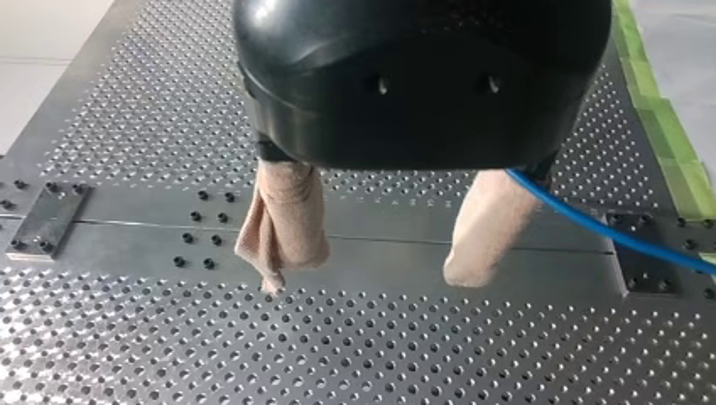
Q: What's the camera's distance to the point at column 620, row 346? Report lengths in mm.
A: about 470 mm
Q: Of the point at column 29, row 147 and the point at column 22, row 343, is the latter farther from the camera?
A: no
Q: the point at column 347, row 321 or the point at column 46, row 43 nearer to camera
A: the point at column 347, row 321
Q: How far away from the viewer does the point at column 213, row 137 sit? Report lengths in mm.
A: about 642 mm
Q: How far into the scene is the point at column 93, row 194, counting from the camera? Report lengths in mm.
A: about 581 mm
